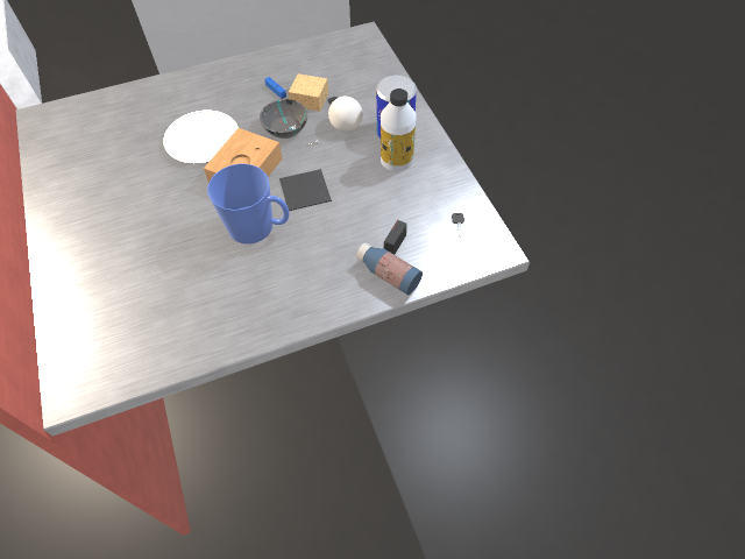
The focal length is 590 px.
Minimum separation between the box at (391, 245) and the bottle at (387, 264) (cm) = 0.9
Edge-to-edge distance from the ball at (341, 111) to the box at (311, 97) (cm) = 3.8
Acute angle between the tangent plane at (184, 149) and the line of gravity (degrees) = 88
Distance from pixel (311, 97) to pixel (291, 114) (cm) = 5.3
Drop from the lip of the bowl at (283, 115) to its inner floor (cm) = 2.9
